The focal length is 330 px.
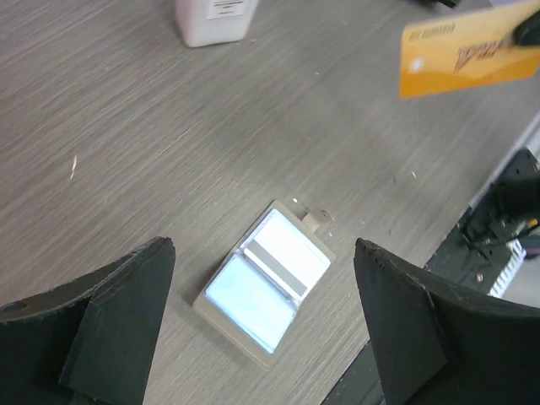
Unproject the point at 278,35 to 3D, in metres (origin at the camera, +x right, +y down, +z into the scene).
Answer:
(0.010, -0.215, 0.421)

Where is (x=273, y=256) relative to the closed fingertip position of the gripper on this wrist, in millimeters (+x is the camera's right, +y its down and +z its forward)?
(7, 41, 223)

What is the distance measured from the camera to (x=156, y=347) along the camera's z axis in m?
0.331

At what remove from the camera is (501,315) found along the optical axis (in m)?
0.059

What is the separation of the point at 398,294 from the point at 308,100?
36.1 centimetres

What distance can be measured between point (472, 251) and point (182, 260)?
403 mm

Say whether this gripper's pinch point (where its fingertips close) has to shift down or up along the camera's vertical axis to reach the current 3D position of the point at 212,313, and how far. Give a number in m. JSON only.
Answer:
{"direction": "down", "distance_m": 0.087}

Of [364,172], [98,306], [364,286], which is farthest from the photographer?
[364,172]

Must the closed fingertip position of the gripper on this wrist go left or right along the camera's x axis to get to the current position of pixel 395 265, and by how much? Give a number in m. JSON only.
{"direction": "right", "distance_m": 0.043}

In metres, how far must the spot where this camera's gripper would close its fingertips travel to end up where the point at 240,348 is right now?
0.213

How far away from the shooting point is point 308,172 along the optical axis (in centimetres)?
41.0

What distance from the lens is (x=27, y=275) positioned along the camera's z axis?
0.998ft

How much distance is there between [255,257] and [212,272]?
0.049 meters

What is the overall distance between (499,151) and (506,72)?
0.369m

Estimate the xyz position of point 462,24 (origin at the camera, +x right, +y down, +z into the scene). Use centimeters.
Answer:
(12.1, -11.4, 20.7)

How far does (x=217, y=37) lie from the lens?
375 mm

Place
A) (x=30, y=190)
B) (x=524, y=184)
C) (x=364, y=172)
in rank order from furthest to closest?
(x=524, y=184) → (x=364, y=172) → (x=30, y=190)

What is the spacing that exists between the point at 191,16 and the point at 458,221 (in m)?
0.437

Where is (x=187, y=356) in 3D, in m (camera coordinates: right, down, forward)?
(-0.086, 0.157, 0.339)

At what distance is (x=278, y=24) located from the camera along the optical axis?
423 mm

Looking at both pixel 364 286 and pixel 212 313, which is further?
pixel 212 313

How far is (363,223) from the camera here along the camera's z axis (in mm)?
425

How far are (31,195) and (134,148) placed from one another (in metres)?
0.105

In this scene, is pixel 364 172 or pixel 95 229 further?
pixel 364 172

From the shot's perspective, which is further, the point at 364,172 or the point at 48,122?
the point at 364,172

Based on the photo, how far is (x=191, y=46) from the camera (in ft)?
1.238

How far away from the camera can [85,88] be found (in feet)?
1.119
